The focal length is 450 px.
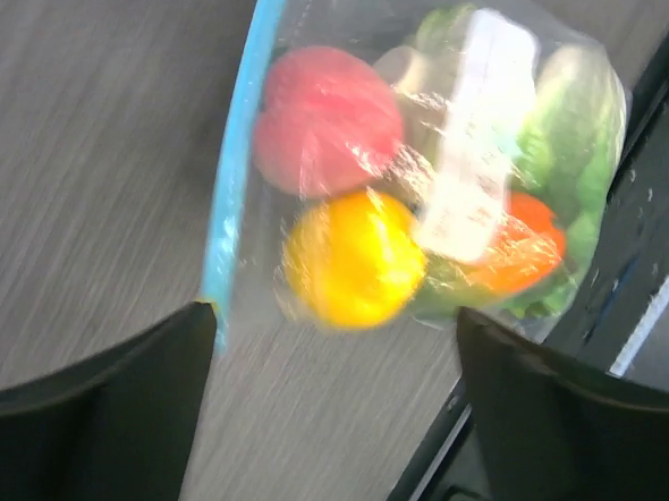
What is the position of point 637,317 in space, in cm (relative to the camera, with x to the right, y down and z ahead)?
(29.1, 6.5, 41.5)

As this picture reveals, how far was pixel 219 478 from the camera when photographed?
1.088 ft

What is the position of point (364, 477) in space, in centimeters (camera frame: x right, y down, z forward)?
(2.5, 19.2, 36.9)

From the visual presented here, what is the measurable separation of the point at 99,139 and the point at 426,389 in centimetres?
30.1

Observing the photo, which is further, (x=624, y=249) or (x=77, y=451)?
(x=624, y=249)

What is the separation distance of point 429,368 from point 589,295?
0.540 ft

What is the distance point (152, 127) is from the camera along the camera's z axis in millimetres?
273

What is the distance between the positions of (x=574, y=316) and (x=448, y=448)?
0.164 m

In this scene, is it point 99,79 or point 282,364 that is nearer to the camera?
point 99,79

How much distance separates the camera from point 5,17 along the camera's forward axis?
0.800 feet

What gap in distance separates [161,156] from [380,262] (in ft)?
0.513

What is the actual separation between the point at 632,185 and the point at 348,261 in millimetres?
308

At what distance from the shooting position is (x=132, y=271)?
28.6 cm

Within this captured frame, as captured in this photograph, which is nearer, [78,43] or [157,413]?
[157,413]

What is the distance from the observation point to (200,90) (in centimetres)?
27.6

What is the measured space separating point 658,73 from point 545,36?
122mm

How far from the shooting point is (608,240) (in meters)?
0.388

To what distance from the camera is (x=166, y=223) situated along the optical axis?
28.6cm

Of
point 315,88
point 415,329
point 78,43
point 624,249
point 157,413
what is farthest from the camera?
point 624,249

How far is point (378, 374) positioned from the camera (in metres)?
0.352

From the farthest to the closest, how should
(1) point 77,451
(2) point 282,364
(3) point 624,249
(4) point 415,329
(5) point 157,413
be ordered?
(3) point 624,249 → (4) point 415,329 → (2) point 282,364 → (5) point 157,413 → (1) point 77,451

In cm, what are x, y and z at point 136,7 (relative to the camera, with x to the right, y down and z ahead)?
(-11.4, -14.0, 25.9)

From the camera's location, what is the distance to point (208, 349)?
14.2 cm
